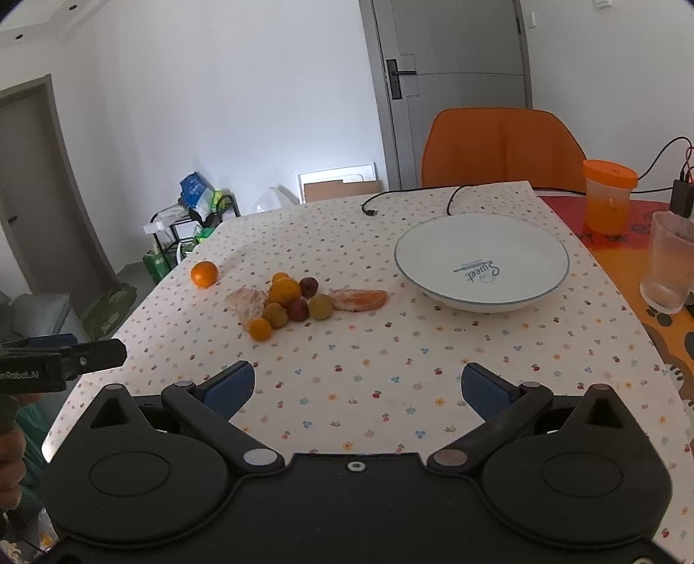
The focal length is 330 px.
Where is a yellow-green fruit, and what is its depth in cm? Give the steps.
Pixel: (276, 314)
Edges: (266, 306), (285, 324)
Size in the image = sqrt((285 - 266)^2 + (324 - 306)^2) = 26 px
Physical size ≈ 2.9 cm
Depth = focal length * physical size / size in the image = 330 * 2.9 / 26 = 36.8 cm
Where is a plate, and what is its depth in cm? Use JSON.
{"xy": [480, 263], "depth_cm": 38.7}
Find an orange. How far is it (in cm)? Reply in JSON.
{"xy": [203, 275], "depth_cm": 44.9}
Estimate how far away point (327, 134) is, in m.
1.70
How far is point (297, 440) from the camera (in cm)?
23.2
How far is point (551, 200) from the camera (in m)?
0.54
